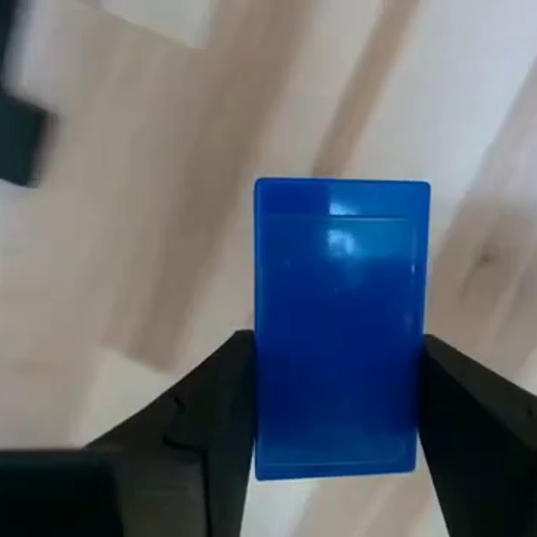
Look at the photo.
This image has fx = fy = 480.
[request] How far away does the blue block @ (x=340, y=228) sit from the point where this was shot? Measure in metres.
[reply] I'd estimate 0.092 metres.
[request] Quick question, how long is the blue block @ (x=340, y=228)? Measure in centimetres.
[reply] I'd put the blue block @ (x=340, y=228) at 5.9 centimetres.
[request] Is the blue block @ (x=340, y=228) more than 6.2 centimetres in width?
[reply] no
